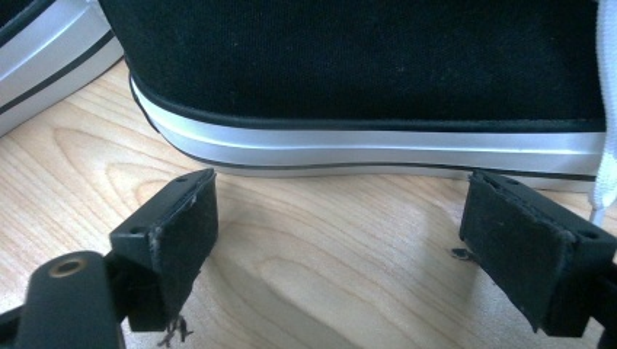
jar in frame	nope
